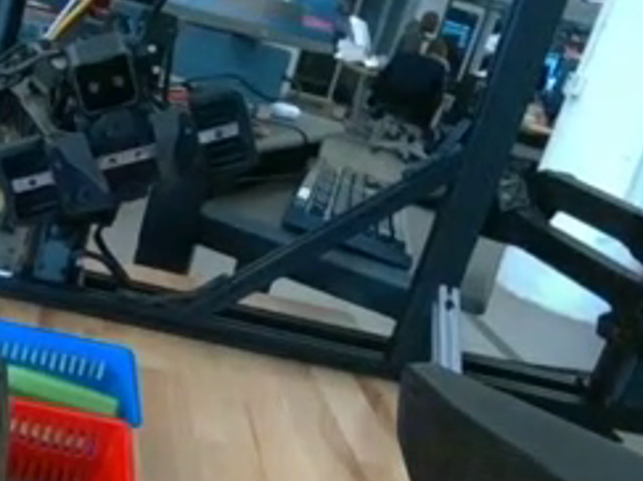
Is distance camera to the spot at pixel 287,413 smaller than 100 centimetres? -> yes
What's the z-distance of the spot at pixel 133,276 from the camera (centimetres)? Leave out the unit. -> 84.1
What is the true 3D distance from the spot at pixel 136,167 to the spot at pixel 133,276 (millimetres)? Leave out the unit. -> 248
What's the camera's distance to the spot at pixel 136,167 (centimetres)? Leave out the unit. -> 61.6
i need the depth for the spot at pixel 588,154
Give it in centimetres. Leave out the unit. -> 313.6
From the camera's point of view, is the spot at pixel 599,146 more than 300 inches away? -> no
